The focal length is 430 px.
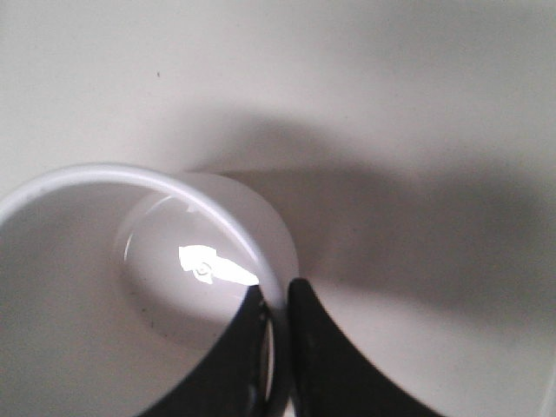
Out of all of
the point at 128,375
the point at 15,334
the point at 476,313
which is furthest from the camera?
the point at 476,313

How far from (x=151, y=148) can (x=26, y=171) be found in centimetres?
6.4

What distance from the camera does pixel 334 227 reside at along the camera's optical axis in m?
0.19

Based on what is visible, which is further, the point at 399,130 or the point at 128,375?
the point at 399,130

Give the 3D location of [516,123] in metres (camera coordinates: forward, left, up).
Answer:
(0.174, -0.097, 0.030)

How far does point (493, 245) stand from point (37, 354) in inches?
6.79

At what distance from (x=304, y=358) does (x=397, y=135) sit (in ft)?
0.41

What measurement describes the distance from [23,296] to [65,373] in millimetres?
29

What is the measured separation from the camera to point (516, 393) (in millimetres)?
180

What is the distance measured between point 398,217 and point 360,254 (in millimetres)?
23

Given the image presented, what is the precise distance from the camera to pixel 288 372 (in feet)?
0.33

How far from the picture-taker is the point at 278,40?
0.608 feet

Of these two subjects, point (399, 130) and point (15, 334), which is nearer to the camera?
point (15, 334)

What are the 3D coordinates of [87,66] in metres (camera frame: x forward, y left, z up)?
(0.199, 0.087, 0.061)

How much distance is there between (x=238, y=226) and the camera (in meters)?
0.11

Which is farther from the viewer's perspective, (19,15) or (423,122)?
(19,15)

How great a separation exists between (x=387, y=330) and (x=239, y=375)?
12.9 cm

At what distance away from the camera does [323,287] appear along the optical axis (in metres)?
0.19

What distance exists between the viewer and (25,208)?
115 millimetres

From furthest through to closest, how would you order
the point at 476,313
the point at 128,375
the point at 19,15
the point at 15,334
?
the point at 19,15
the point at 476,313
the point at 128,375
the point at 15,334

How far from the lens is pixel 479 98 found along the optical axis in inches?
6.90

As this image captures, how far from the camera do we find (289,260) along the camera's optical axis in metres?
0.18

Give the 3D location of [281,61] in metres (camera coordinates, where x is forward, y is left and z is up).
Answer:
(0.186, -0.003, 0.059)
